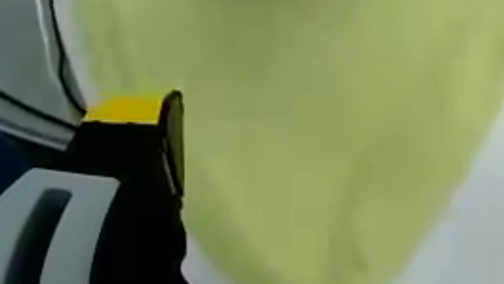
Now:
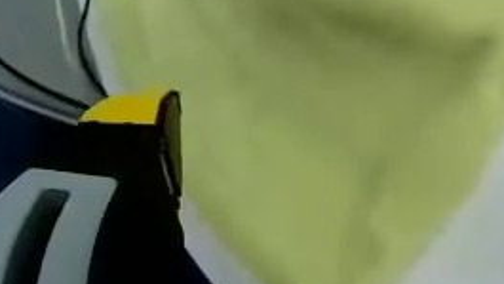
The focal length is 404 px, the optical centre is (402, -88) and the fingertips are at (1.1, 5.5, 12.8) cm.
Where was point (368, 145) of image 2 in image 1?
[352, 149]
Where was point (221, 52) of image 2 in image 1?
[202, 66]
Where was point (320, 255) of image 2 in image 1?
[310, 257]
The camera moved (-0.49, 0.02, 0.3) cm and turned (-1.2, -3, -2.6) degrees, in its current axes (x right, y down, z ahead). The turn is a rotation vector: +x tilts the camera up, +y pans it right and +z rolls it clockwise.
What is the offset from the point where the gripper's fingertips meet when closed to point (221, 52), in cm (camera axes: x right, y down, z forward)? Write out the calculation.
In image 1: (202, 66)
Lens distortion: too large to triangulate
Depth by eye ≈ 22.4 cm
Right of the camera ≈ -11.3 cm
Down from the camera ≈ 8.7 cm
Offset = (right, down, depth) - fingertips = (-11.3, 8.7, 22.4) - (1.1, 5.5, 12.8) = (-12.4, 3.2, 9.6) cm
Between the fingers? no
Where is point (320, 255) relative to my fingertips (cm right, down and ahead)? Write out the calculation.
In image 1: (310, 257)
Lens distortion: too large to triangulate
Depth by eye ≈ 12.3 cm
Right of the camera ≈ -3.5 cm
Down from the camera ≈ 14.6 cm
Offset = (right, down, depth) - fingertips = (-3.5, 14.6, 12.3) - (1.1, 5.5, 12.8) = (-4.6, 9.1, -0.5) cm
Between the fingers? no
